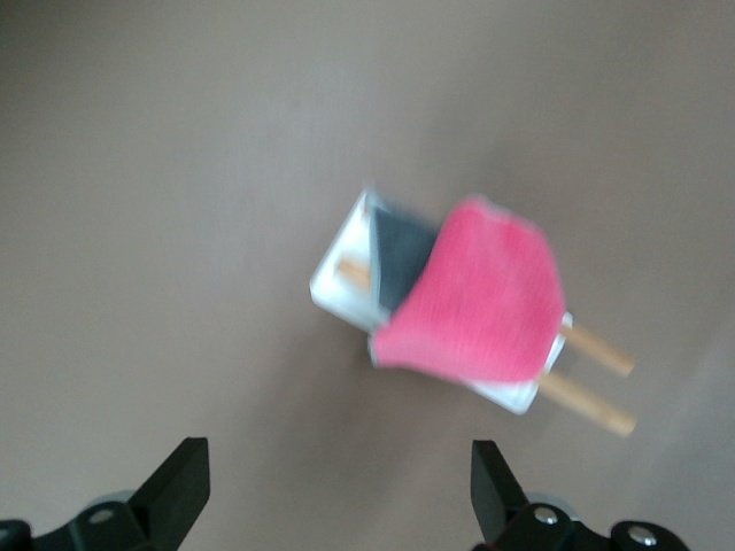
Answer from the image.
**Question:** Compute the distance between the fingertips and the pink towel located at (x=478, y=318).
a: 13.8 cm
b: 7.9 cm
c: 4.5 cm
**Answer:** a

